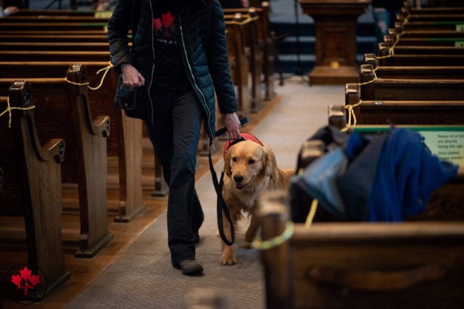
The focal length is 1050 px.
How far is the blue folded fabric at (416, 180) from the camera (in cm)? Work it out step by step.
Opposite edges: (375, 174), (463, 174)
Real size ≈ 22.6 cm
Apparent size = 463 - 375 = 88 px
Distance from the camera = focal length × real size / apparent size = 1050 × 22.6 / 88 = 269.7 cm
